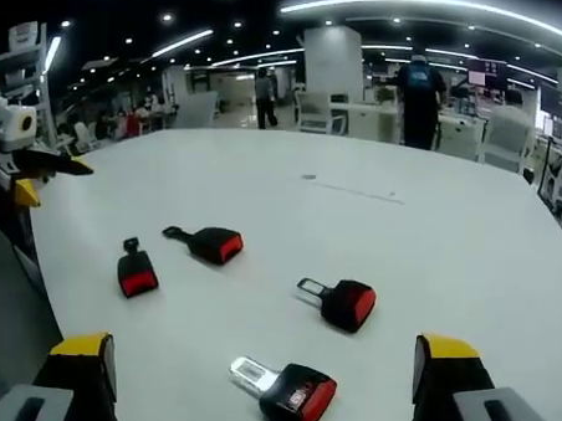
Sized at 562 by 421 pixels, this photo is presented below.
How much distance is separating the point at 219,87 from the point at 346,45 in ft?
10.278

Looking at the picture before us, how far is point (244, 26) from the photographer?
478.3 centimetres

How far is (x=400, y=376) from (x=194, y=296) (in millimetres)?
246

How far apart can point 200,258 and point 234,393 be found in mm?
217

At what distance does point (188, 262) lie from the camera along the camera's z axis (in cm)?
35.5

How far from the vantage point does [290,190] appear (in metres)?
0.596

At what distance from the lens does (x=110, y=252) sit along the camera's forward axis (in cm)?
37.8

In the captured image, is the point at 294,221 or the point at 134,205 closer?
the point at 294,221

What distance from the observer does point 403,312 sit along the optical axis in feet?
0.848

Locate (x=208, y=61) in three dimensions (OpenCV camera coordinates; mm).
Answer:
(-1671, -3685, 5537)

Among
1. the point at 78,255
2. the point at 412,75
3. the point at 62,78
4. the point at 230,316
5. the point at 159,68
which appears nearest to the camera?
the point at 230,316

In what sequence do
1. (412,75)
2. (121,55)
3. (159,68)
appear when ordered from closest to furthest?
(412,75) < (121,55) < (159,68)

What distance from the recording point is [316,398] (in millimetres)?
158

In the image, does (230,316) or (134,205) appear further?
(134,205)

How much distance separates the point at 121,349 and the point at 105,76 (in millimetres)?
6556

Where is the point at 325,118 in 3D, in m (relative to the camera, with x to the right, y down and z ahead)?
(0.506, -1.028, 2.804)

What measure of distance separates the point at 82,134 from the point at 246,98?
3671 mm

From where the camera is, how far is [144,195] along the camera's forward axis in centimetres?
61.9

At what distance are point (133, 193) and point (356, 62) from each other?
4.600 m

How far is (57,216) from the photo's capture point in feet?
1.750

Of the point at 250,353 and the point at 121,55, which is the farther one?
the point at 121,55

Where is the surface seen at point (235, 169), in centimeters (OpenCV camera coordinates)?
(-13.3, -12.3, 76.7)

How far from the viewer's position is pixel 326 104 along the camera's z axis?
2755mm
